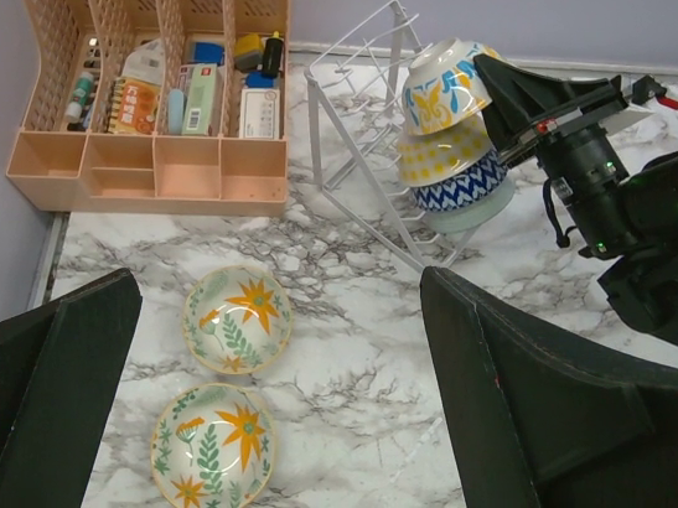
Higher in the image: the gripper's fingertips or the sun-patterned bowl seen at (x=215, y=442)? The gripper's fingertips are higher in the image.
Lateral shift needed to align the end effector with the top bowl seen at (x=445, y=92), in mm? 141 mm right to line up with the top bowl seen at (x=445, y=92).
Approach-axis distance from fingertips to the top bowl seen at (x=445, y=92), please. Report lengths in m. That'd be 0.291 m.
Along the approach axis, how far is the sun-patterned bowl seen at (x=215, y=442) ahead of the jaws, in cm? Something like 6.6 cm.
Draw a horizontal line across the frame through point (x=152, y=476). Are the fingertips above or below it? In the frame, the fingertips are above point (x=152, y=476).
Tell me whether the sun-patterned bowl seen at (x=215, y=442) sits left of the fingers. yes
